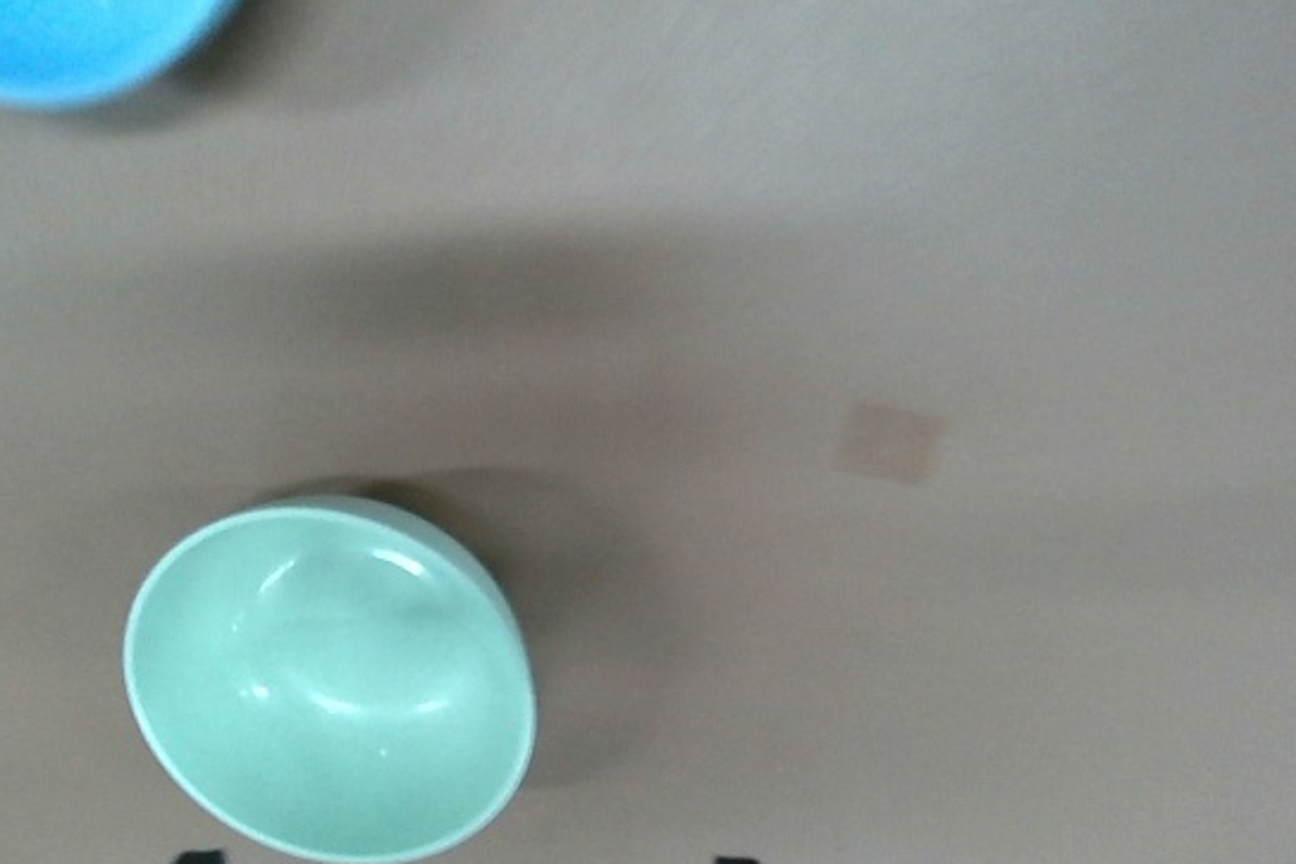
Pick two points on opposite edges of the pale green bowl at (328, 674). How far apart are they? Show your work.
Physical size ≈ 12.1 cm
Edge pixels: (329, 497), (329, 860)
Apparent size = 860 − 497 = 363 px
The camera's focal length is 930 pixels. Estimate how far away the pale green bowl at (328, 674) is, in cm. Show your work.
Distance = focal length × physical size / apparent size = 930 × 12.1 / 363 = 31.0 cm
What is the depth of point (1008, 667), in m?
0.33
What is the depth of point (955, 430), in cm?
29.5
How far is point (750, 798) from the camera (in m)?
0.36
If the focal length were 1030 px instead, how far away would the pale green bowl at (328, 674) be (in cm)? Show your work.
Distance = focal length × physical size / apparent size = 1030 × 12.1 / 363 = 34.3 cm
